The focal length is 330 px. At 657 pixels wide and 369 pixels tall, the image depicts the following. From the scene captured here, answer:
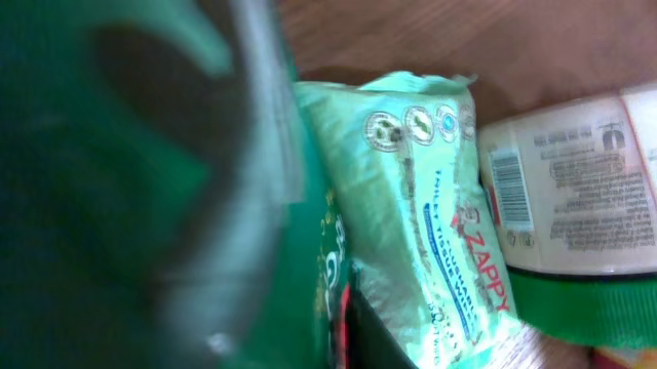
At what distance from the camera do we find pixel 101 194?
0.10 m

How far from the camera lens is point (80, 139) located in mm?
99

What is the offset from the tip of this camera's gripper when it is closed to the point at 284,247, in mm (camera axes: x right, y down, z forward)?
(-14, -12, 22)

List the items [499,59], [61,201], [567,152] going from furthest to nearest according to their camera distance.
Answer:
[499,59]
[567,152]
[61,201]

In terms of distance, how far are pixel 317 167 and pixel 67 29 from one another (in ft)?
0.29

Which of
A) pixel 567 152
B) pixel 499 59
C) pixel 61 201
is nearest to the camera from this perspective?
pixel 61 201

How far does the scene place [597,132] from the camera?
0.382ft

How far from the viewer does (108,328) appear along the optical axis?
0.10 m

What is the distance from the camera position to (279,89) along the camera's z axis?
0.384 ft

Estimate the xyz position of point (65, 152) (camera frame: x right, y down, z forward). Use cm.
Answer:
(-7.7, -0.9, 9.8)

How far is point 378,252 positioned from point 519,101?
0.418ft

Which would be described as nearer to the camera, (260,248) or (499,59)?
(260,248)

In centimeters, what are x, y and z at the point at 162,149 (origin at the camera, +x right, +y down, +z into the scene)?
(-5.2, -1.1, 10.5)

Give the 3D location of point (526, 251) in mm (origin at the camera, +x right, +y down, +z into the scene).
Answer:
(75, 25, 123)

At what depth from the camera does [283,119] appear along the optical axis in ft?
0.38

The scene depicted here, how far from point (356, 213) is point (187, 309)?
63 millimetres

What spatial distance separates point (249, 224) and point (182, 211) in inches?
0.87

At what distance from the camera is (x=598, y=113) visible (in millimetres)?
115

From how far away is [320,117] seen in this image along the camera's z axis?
0.11m

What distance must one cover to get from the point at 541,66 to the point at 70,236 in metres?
0.23

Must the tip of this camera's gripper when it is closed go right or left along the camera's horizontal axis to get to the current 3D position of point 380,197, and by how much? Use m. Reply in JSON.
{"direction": "right", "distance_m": 0.017}

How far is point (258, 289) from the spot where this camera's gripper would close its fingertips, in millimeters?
30

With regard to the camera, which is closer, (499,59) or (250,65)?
(250,65)

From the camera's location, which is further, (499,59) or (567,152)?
(499,59)

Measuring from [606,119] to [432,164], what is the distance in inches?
2.51

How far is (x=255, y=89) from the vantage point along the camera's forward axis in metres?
0.12
